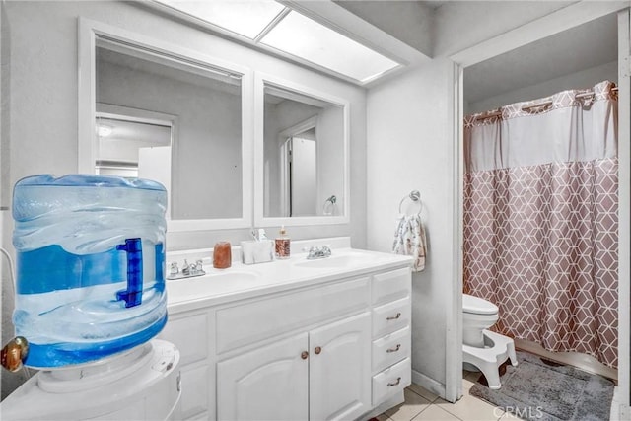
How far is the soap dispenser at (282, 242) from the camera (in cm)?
165.3
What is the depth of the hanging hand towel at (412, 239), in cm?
177.4
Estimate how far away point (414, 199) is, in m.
1.86
